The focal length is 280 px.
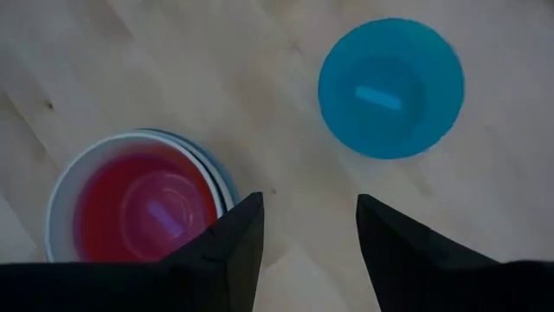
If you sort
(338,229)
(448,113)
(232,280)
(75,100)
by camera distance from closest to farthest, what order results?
1. (232,280)
2. (448,113)
3. (338,229)
4. (75,100)

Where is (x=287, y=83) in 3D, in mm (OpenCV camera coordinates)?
(10, -78, 299)

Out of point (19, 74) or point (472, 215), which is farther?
point (19, 74)

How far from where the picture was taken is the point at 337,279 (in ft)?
0.94

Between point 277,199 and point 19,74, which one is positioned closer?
point 277,199

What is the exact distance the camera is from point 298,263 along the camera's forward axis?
29.3 cm

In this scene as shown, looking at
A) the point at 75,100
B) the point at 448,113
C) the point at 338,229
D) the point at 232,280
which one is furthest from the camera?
the point at 75,100

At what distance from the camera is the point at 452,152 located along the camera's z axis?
10.80 inches

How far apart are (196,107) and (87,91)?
14.2 centimetres

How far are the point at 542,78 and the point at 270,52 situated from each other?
0.26 m

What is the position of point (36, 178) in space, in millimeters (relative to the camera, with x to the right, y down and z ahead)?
(-297, 27, 342)

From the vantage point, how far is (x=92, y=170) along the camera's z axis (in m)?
0.26

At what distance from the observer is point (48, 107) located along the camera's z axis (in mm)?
342

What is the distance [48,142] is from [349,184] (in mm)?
361

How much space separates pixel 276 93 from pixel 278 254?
6.74 inches

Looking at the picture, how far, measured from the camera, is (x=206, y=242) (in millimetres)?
68

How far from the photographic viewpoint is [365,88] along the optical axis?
11.24 inches

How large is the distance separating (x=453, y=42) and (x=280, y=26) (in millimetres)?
176

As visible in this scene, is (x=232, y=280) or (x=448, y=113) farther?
(x=448, y=113)

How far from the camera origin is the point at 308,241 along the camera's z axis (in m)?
0.29

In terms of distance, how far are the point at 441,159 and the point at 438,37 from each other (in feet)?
0.38

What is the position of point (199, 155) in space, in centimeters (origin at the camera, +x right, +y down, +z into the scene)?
(-6.9, -0.1, 24.6)

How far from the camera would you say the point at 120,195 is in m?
0.29
